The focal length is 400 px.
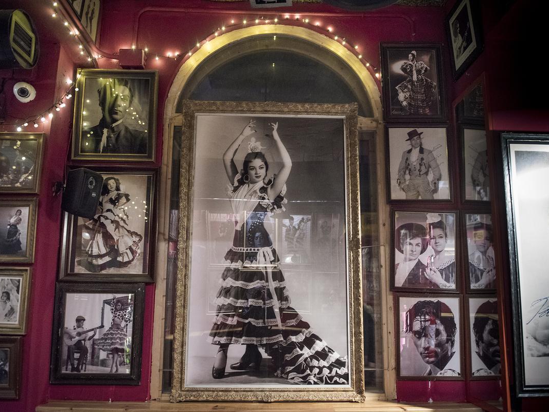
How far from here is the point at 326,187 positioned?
10.6 ft

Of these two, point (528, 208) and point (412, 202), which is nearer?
point (528, 208)

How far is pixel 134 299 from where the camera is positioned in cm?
310

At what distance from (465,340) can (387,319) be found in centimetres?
62

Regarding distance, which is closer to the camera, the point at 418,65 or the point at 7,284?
the point at 7,284

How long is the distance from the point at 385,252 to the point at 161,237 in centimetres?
182

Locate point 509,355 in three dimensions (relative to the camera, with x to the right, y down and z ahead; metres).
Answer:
(1.50, 0.96, 2.48)

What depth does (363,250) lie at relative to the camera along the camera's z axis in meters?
3.22

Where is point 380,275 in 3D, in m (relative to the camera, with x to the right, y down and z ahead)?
(0.86, 0.56, 3.18)

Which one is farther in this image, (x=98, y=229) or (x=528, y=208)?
(x=98, y=229)

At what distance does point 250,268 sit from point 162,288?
71 cm

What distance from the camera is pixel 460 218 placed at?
3.16 metres

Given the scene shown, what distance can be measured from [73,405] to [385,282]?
8.23 feet

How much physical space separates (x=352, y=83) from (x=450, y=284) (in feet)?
6.20

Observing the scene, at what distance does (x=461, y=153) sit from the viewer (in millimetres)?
3183

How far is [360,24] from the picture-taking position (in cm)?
351

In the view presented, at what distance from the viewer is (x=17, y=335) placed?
2786mm

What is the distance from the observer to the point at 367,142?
3.37 metres

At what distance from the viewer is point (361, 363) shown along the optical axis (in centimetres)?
302

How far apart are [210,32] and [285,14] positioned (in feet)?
2.22

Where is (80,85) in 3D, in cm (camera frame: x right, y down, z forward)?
(-161, -100, 334)
